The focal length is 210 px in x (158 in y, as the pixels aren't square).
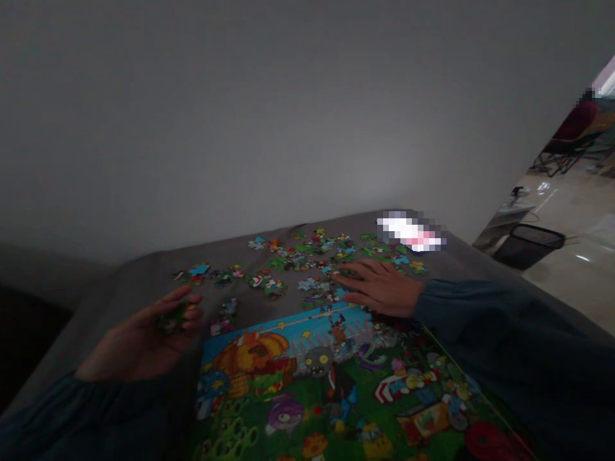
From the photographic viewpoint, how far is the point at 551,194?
2880 mm

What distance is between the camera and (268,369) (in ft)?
0.82

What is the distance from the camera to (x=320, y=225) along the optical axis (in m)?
0.52

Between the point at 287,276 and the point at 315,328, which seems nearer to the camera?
the point at 315,328

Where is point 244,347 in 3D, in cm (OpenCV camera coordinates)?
(-8.1, 20.2, 27.9)

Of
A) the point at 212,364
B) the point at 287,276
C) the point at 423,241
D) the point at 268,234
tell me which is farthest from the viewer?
the point at 268,234

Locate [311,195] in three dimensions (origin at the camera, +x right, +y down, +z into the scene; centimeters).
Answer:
(1.3, -11.8, 52.9)

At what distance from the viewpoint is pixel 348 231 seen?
47.9 cm

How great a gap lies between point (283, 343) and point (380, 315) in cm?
14.1

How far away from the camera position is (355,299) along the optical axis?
0.30 metres

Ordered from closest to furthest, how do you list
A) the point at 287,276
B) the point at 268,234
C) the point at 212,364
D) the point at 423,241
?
the point at 212,364
the point at 287,276
the point at 423,241
the point at 268,234

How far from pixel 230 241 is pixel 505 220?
1.55 metres

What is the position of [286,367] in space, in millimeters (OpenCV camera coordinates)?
(-24, 218, 250)

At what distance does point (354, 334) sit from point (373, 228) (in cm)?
29.9

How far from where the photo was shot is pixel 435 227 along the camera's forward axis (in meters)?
0.43

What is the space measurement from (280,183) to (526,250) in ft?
4.99

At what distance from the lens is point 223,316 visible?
0.33 meters

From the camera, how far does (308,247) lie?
44.8cm

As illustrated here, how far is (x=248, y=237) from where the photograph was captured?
1.655 feet

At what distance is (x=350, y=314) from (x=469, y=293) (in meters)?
0.16

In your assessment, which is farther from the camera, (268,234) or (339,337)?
(268,234)

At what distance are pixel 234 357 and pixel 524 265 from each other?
5.336 ft
